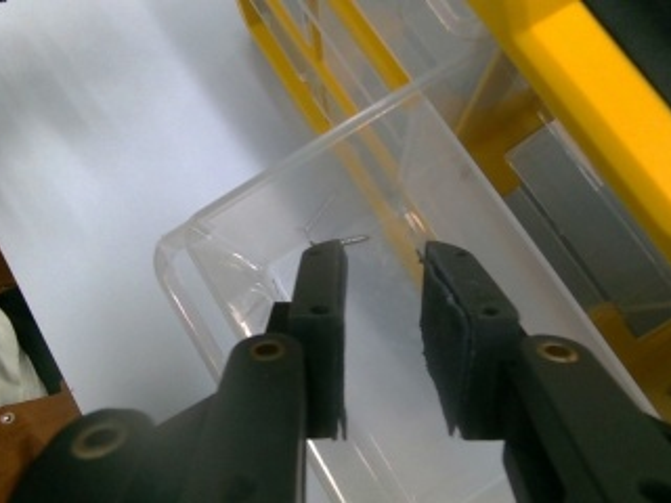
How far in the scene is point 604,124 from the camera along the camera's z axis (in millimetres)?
93

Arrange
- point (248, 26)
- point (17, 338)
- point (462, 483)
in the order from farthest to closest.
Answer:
point (17, 338) > point (248, 26) > point (462, 483)

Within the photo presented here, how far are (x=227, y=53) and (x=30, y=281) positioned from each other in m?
0.279

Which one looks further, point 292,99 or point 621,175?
point 292,99

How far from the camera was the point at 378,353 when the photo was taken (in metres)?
0.388

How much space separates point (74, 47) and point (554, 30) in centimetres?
49.1

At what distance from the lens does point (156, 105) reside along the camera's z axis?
1.433ft

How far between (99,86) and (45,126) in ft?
0.209

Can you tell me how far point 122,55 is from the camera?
1.466 ft

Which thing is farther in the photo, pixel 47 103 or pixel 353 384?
pixel 47 103

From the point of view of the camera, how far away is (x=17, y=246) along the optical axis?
1.366 ft

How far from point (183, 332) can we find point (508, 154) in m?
0.310

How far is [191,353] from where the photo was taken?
39.6 cm

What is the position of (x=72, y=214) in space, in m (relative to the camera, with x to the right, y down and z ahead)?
(-0.241, -0.034, 0.420)

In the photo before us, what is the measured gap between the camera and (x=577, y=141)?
100mm

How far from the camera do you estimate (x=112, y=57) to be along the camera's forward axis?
0.447 m

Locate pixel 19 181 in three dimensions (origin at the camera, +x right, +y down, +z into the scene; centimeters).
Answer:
(-29.4, -6.6, 42.7)
